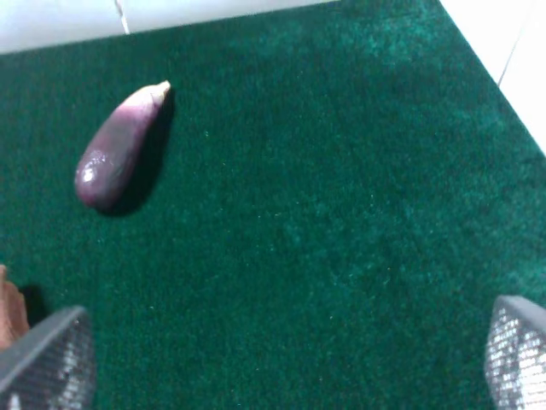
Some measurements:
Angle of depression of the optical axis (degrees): 54 deg
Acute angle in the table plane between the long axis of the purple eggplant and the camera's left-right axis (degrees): 77 deg
